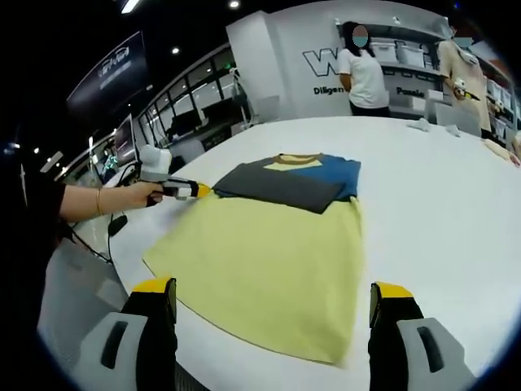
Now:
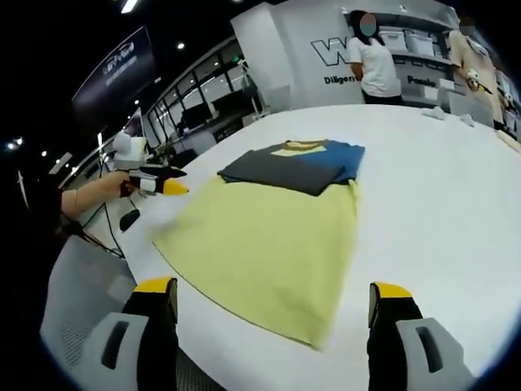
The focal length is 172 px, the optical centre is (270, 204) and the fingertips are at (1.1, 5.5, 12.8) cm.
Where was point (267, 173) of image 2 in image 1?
[265, 189]
